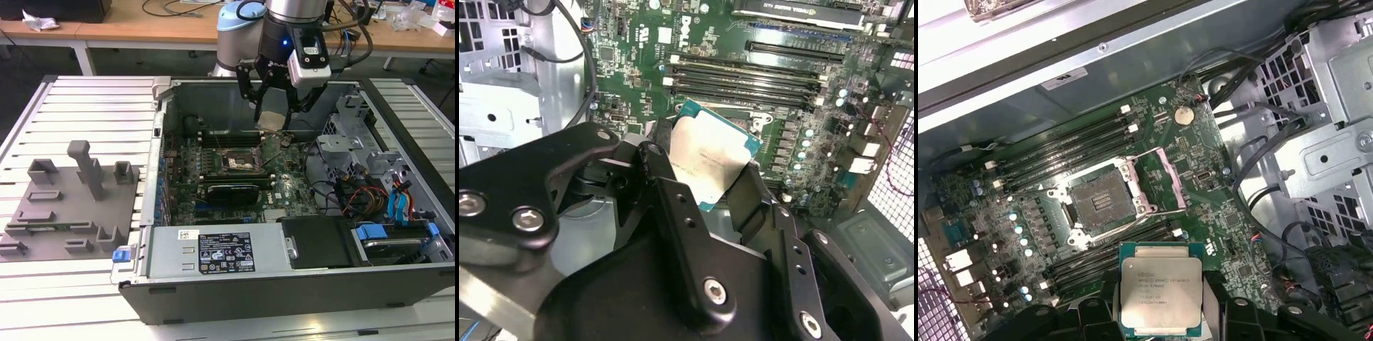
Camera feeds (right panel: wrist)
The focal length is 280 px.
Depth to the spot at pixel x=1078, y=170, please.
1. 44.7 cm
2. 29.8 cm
2

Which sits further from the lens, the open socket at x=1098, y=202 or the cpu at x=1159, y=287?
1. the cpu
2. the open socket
2

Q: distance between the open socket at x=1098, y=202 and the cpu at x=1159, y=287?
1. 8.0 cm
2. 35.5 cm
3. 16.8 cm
3

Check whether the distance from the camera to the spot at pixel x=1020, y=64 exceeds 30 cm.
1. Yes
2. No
2

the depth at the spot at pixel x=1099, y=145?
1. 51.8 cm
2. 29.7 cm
2

